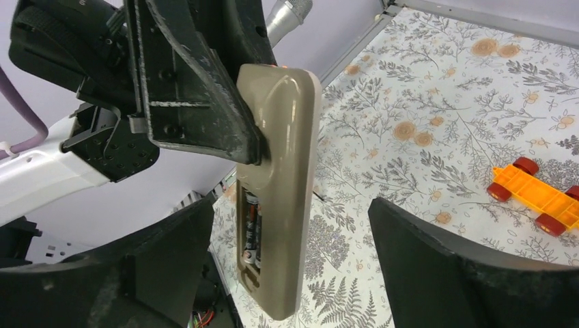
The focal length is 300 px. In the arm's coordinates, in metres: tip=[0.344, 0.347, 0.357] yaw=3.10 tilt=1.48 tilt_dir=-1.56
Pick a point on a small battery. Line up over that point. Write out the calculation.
Small battery: pixel (250, 249)
Going straight down, the gripper lands at: (290, 203)
Error right in the image ≈ -0.029 m
Error up in the image ≈ -0.016 m
Image right, in the arm's axes = (cos(yaw), sin(yaw)) = (cos(3.10), sin(3.10)) = (-0.999, 0.042)
Image up, in the arm's axes = (-sin(yaw), cos(yaw)) = (-0.042, -0.999)
Move = error right · image right + error up · image up = -0.029 · (-0.999, 0.042) + (-0.016) · (-0.042, -0.999) = (0.030, 0.015) m
Goal = tip + move = (0.344, 0.347) + (0.030, 0.015) = (0.374, 0.362) m
Distance to move = √(0.030² + 0.015²) = 0.034 m
Lined up before moving (within 0.02 m)? 0.034 ≥ 0.02, so no
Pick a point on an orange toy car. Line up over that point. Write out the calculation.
Orange toy car: pixel (515, 184)
Going straight down, the gripper lands at: (290, 203)
Error right in the image ≈ 0.137 m
Error up in the image ≈ 0.124 m
Image right, in the arm's axes = (cos(yaw), sin(yaw)) = (cos(3.10), sin(3.10)) = (-0.999, 0.042)
Image up, in the arm's axes = (-sin(yaw), cos(yaw)) = (-0.042, -0.999)
Move = error right · image right + error up · image up = 0.137 · (-0.999, 0.042) + 0.124 · (-0.042, -0.999) = (-0.142, -0.118) m
Goal = tip + move = (0.344, 0.347) + (-0.142, -0.118) = (0.202, 0.229) m
Distance to move = √((-0.142)² + (-0.118)²) = 0.185 m
Lined up before moving (within 0.02 m)? 0.185 ≥ 0.02, so no
